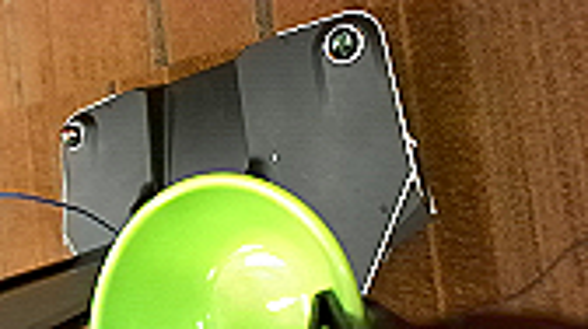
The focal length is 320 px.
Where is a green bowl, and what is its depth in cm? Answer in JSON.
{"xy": [229, 264], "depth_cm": 17.3}
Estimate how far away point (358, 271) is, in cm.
39.0
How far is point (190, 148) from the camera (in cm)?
56.1
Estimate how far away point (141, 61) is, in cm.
90.6
